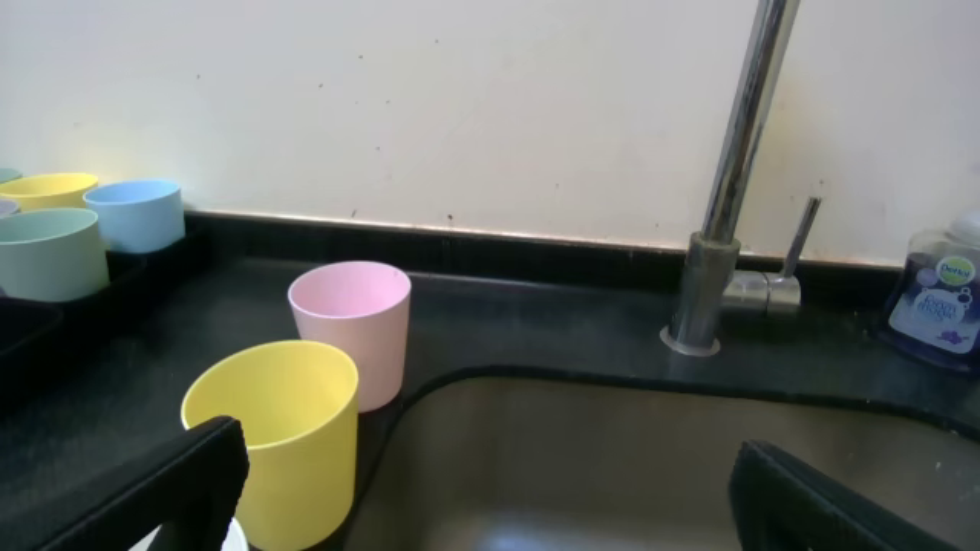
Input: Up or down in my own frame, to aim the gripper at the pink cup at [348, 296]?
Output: Down
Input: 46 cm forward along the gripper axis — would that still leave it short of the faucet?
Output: Nope
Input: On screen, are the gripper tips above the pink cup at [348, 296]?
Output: Nope
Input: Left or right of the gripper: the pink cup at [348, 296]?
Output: Left
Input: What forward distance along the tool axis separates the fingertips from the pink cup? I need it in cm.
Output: 22.8 cm
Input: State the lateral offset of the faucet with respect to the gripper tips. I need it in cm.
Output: 17.3 cm right
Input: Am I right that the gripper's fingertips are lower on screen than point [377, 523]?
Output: Nope
